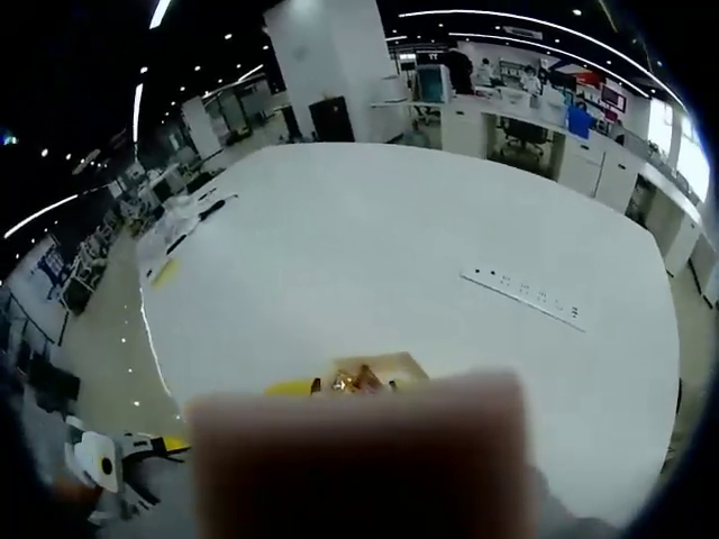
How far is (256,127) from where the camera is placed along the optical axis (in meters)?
4.949

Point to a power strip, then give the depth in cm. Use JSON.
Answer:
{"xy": [527, 295], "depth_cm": 35.9}

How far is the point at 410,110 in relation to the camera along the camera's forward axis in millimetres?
2620

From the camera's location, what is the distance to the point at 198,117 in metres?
3.808

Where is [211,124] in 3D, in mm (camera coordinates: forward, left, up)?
(4164, 3577, 3658)

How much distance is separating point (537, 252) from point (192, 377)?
0.786 meters

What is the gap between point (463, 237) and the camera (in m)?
0.491

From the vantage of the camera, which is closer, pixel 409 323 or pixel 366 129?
pixel 409 323

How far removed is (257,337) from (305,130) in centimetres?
299.8

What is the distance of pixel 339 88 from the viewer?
6.528 ft

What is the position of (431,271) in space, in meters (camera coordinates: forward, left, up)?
(0.447, -0.143, 0.004)

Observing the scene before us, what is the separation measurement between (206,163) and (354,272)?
597.4 cm

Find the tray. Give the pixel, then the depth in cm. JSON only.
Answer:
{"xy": [376, 365], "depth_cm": 32.2}

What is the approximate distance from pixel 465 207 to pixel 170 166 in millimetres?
5167

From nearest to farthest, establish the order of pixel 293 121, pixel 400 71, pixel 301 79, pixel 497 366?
pixel 497 366 → pixel 301 79 → pixel 400 71 → pixel 293 121

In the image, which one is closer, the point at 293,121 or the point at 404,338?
the point at 404,338

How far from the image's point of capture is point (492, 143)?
206.9 centimetres

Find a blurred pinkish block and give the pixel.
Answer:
(360, 460)

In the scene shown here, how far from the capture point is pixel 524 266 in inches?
15.82

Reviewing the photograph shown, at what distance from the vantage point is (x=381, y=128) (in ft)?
8.103
